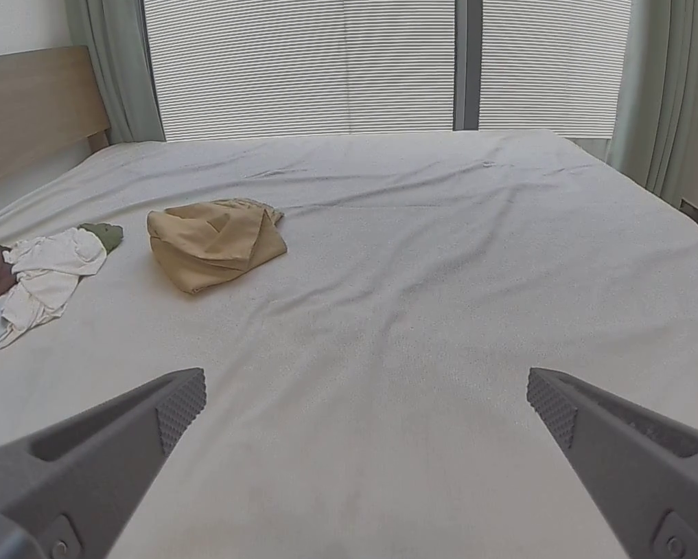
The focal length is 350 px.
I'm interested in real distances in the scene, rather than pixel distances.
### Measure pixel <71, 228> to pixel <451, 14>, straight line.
149.5 centimetres

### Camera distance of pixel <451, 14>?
112.7 centimetres

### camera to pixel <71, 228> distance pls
72.1 centimetres

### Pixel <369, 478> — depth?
32.1 centimetres

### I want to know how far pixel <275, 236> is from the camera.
63.5 centimetres

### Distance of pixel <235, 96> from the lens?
135.4 centimetres

